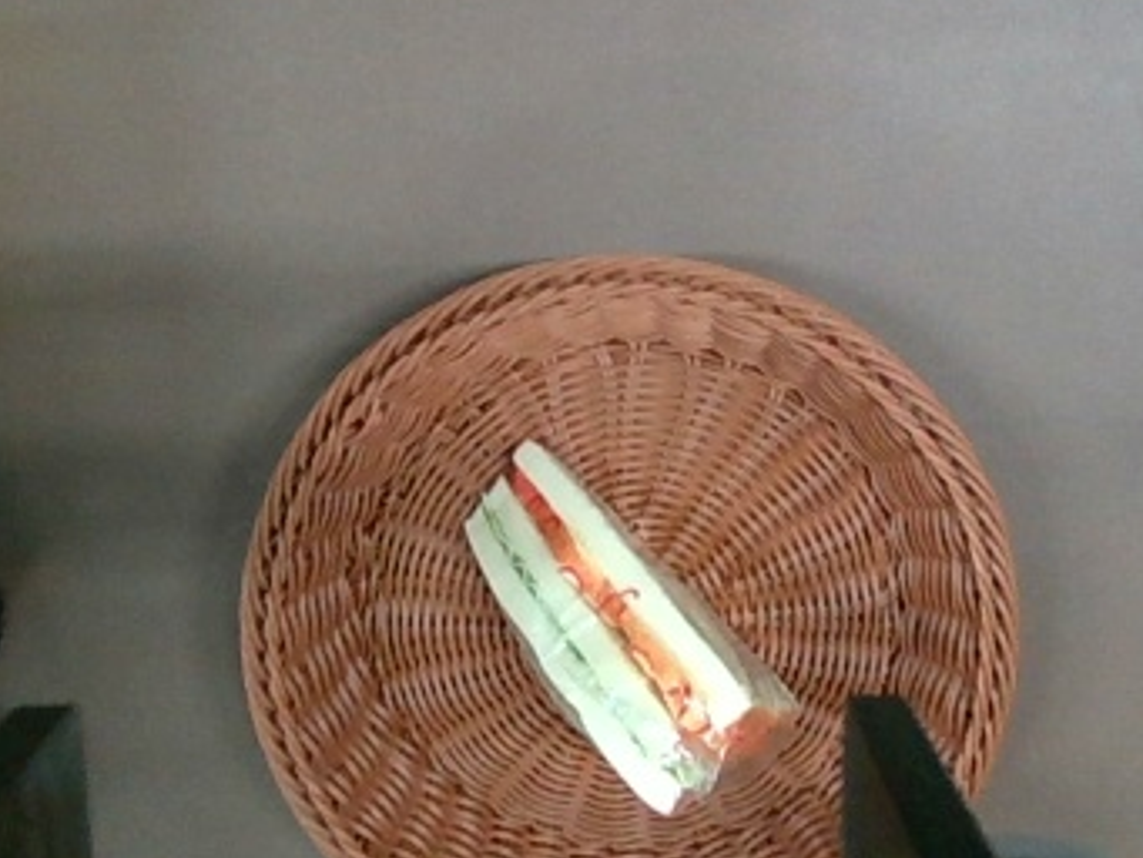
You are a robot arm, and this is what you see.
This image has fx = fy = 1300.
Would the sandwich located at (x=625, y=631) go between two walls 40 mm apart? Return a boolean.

False

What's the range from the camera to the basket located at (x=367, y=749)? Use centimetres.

52.8

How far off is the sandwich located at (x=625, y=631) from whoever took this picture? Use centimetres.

45.8

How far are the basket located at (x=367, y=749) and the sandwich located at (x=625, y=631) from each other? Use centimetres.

14.3

